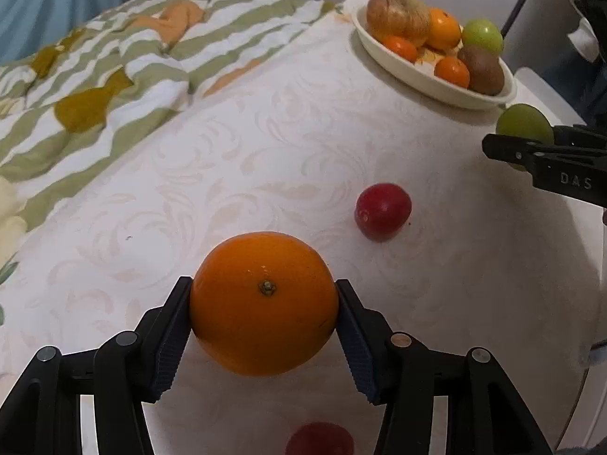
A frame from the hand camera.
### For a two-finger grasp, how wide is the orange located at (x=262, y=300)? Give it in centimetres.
Roughly 5.2 cm.

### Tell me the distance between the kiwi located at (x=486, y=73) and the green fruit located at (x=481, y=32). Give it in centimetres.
Roughly 6.2 cm.

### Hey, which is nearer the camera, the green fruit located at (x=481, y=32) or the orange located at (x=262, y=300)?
The orange.

